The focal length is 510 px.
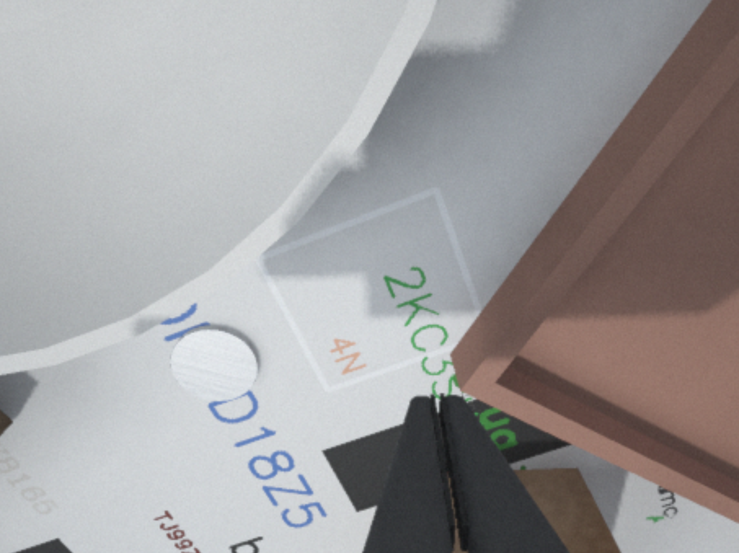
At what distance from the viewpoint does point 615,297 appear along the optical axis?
0.393 ft

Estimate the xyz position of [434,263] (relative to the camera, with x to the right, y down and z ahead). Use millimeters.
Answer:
(15, -3, 119)

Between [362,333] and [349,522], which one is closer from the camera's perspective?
[362,333]

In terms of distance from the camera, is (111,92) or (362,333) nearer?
(111,92)

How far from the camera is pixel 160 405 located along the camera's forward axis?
13.4 cm

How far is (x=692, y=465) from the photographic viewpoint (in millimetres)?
137

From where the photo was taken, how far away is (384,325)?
126mm

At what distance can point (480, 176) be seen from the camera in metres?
0.110

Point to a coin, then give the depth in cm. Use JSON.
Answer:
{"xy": [214, 362], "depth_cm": 12.7}

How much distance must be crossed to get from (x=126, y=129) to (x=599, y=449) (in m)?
0.125

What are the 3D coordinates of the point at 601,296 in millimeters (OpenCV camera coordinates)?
(55, 5, 120)

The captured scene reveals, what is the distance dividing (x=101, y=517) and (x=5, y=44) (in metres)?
0.125

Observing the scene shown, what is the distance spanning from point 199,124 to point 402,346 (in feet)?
0.230

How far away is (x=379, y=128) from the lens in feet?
0.347

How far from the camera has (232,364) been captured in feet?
0.417

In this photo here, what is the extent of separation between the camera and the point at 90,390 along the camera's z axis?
0.132 meters
